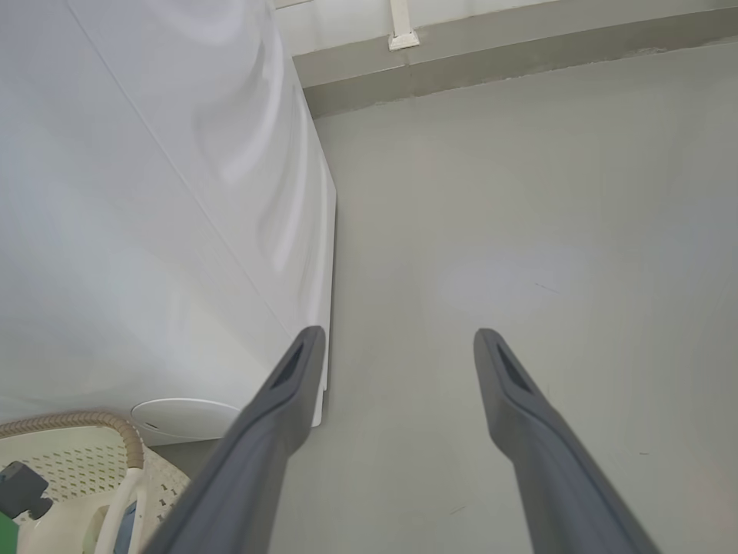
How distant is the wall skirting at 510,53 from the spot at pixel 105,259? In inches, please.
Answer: 34.8 inches
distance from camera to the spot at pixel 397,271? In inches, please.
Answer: 20.4 inches
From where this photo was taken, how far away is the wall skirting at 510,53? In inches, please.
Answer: 31.1 inches
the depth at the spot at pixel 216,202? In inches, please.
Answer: 9.9 inches
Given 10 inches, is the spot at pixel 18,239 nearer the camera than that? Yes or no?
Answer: yes
